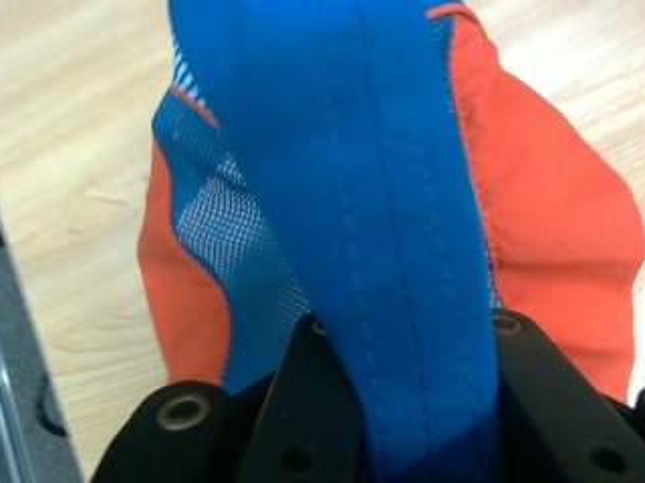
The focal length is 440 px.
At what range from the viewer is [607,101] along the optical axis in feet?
0.64

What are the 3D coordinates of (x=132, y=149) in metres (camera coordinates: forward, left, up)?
(0.231, 0.097, 0.047)

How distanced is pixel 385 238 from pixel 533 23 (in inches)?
7.88

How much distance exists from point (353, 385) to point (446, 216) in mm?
30

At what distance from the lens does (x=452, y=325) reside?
6.5cm

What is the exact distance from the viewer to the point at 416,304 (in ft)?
0.21

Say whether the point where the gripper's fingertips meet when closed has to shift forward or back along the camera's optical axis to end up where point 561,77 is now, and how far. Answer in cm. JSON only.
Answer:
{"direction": "forward", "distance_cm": 8.9}

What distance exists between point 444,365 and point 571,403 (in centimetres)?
1.8

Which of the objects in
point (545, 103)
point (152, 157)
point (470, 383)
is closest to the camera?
point (470, 383)

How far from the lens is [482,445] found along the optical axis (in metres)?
0.06

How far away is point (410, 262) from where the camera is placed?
0.07 meters

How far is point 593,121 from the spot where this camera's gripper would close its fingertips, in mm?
148

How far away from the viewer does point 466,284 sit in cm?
6.5

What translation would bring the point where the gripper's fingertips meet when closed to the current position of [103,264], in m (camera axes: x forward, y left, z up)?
(0.111, 0.124, -0.009)

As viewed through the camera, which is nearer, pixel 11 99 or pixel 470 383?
pixel 470 383

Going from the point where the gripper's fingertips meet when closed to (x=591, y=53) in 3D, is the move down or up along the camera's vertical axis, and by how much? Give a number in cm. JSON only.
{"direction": "up", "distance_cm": 9.2}

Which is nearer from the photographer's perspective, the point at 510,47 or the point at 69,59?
the point at 510,47

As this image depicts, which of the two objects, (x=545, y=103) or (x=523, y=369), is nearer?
(x=523, y=369)

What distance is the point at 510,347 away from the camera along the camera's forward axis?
73 mm

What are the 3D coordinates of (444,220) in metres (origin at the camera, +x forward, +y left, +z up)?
(0.066, -0.019, 0.003)

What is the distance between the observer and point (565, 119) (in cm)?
19.1

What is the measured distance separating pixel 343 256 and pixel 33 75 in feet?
0.85

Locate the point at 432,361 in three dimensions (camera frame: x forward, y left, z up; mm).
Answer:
(65, -17, -18)

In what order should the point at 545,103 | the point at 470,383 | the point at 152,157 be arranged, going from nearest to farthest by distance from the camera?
1. the point at 470,383
2. the point at 545,103
3. the point at 152,157

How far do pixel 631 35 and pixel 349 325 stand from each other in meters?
0.22

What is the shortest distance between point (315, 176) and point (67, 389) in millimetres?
202

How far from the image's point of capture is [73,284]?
0.22 meters
